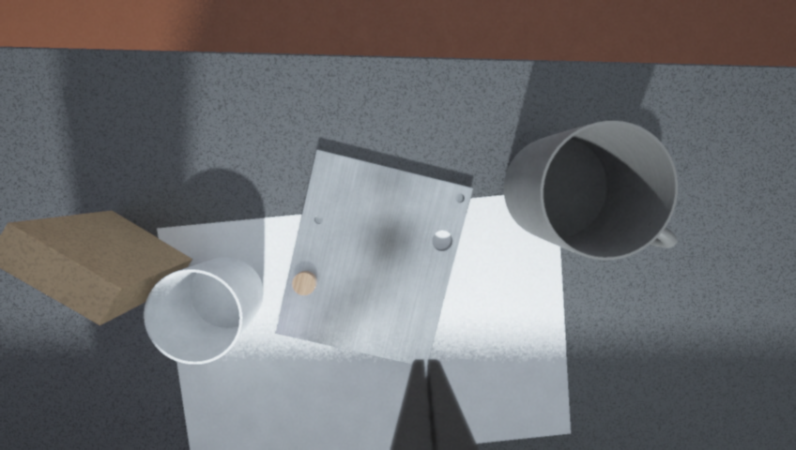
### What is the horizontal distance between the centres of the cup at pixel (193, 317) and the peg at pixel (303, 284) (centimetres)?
7 cm

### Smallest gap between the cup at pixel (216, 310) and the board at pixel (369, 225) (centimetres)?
2 cm

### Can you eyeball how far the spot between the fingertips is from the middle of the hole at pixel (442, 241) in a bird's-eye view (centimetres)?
4 cm

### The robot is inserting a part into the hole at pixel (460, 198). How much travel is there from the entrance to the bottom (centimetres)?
1 cm

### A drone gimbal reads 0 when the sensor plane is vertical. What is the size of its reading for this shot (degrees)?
84°

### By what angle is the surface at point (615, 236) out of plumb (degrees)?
0°

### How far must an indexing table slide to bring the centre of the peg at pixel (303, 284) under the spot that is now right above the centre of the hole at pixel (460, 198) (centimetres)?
15 cm

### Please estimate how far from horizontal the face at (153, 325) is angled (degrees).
89°

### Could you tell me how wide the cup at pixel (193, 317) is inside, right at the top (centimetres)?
7 cm

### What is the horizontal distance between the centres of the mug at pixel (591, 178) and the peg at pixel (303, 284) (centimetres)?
24 cm

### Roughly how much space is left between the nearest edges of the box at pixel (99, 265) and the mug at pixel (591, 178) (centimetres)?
28 cm

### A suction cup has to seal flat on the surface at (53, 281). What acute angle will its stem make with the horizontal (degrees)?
90°

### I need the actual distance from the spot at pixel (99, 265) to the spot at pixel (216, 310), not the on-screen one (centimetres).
12 cm

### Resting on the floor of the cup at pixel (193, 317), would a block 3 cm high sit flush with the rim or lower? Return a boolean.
True

